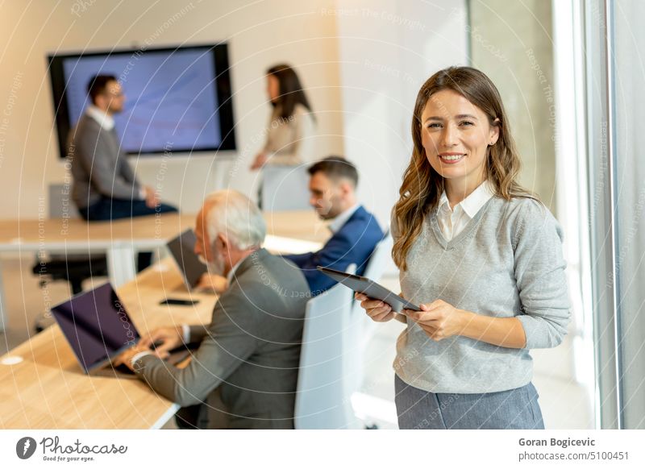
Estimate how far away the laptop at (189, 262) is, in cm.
264.5
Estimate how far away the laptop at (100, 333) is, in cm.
182.6
